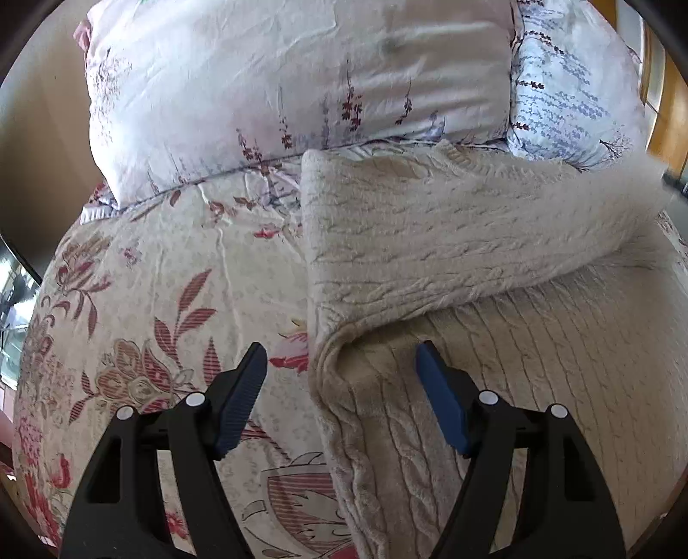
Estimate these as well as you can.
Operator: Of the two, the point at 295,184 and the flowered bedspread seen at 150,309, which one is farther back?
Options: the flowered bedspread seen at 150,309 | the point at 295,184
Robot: the point at 295,184
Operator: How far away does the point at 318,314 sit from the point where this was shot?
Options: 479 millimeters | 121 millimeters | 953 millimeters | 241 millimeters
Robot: 121 millimeters
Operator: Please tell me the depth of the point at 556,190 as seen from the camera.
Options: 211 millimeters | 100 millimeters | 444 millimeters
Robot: 211 millimeters
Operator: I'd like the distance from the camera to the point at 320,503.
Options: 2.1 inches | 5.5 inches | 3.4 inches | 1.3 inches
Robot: 3.4 inches
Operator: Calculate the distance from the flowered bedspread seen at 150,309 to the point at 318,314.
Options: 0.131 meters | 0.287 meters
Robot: 0.131 meters
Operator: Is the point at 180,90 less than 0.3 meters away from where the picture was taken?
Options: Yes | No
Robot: Yes
